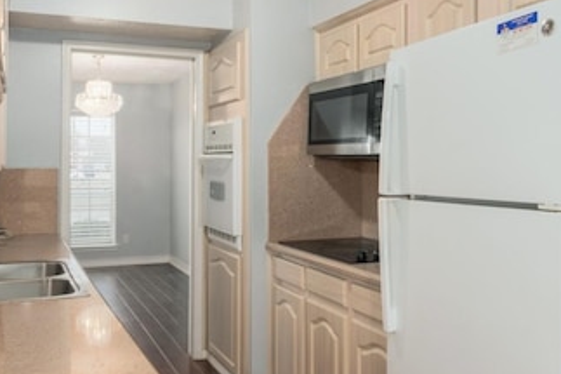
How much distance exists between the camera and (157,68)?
628cm

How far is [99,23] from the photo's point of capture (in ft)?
10.7

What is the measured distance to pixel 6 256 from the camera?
252cm

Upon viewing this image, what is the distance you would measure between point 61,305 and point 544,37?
147cm

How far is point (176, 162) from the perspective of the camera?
7263 millimetres

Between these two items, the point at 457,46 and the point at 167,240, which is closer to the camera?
the point at 457,46

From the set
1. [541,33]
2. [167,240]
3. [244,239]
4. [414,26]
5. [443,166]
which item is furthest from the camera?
[167,240]

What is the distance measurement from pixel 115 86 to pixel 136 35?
3.83 m

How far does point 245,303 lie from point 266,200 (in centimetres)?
59

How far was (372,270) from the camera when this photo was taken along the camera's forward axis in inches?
91.7

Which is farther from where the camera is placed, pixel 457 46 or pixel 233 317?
pixel 233 317

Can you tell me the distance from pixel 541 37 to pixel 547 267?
54cm

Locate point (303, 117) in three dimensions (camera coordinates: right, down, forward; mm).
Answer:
(123, -396, 3306)

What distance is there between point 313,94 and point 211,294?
149 centimetres

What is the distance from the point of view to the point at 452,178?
1.67 metres

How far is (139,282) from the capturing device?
6140 millimetres

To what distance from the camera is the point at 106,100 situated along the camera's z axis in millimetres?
5595

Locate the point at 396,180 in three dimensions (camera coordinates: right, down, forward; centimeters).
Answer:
(37, -2, 189)

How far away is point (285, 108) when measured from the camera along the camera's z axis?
10.7 feet

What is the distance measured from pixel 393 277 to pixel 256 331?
154cm

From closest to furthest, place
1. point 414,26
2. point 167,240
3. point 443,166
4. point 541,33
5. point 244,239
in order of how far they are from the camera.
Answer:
point 541,33, point 443,166, point 414,26, point 244,239, point 167,240

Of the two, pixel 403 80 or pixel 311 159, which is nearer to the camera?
pixel 403 80

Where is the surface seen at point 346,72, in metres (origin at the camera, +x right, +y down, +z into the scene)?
(0.34, -0.60, 3.02)
